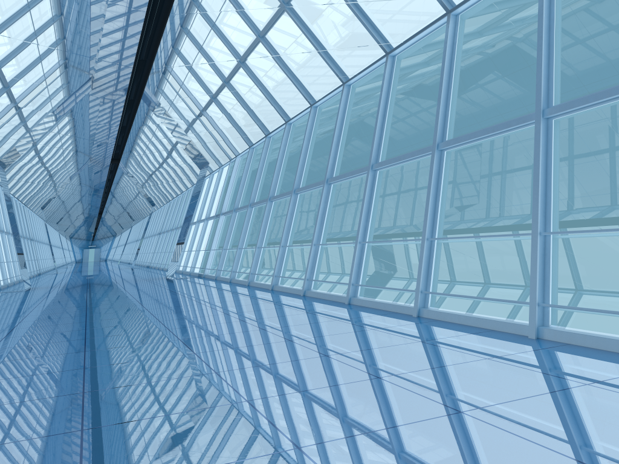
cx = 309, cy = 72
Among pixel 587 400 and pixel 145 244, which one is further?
pixel 145 244

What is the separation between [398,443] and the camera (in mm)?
2561

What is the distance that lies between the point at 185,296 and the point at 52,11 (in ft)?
25.9

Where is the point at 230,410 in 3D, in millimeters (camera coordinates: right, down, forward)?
(-504, 2142, 3242)

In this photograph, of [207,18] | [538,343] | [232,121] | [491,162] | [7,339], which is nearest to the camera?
[538,343]

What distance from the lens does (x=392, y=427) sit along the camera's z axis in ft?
9.14

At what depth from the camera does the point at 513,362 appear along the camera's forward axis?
400 centimetres

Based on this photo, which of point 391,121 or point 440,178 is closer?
point 440,178

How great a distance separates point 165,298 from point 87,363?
6.71 metres

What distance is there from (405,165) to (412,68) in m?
9.79

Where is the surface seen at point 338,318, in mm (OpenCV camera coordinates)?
(393, 3296, 6869)

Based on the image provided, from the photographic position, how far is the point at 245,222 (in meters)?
16.1

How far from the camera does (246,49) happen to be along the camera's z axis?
7.79 meters

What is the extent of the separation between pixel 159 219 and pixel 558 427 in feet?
123

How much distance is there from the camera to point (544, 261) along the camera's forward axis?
5.17 meters

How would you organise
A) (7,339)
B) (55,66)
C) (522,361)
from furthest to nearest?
(55,66)
(7,339)
(522,361)

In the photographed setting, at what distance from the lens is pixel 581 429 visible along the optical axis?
260 centimetres

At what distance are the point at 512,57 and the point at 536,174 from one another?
48507 millimetres

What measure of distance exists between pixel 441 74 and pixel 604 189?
48.9 m

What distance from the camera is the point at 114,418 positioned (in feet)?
10.6

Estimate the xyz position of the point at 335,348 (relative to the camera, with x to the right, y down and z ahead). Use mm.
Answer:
(247, 2654, 4914)

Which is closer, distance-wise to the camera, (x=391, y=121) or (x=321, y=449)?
(x=321, y=449)

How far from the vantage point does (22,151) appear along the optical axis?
15.3 meters
